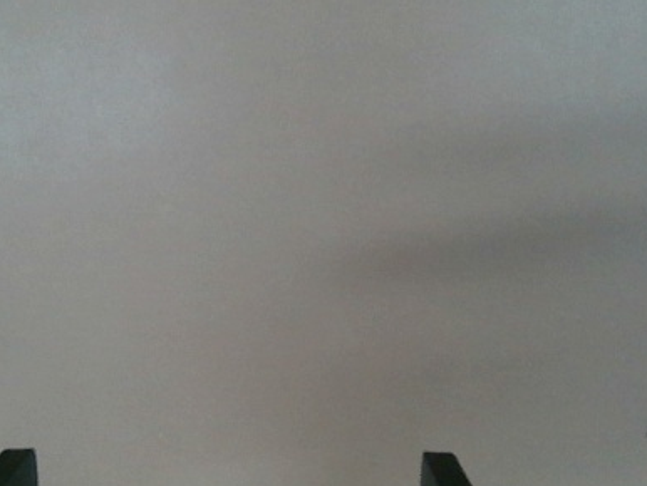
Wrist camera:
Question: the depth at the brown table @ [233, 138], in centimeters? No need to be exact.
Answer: around 55 cm

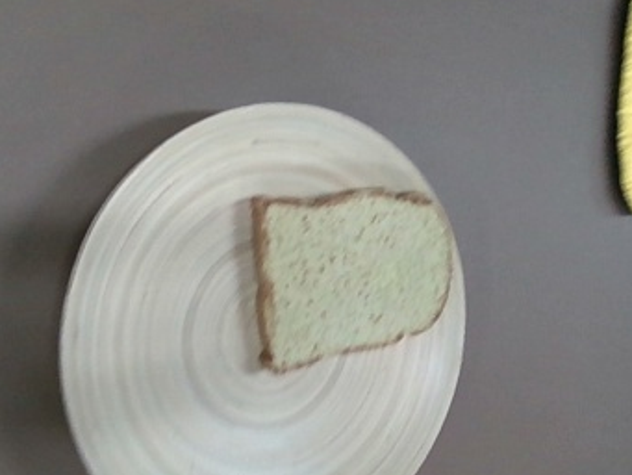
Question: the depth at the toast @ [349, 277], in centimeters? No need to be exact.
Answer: around 49 cm

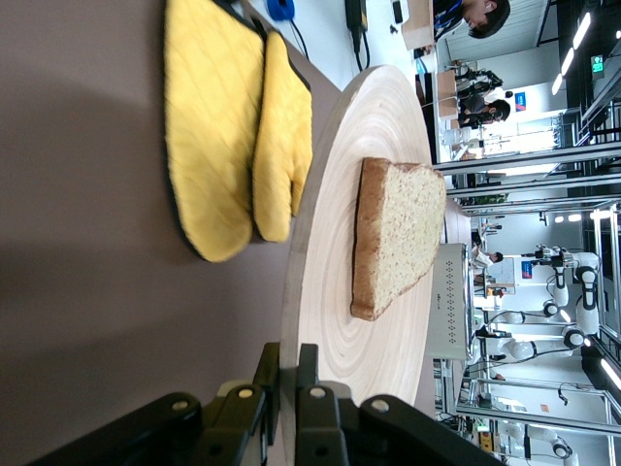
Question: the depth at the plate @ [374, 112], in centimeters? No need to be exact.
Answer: around 25 cm

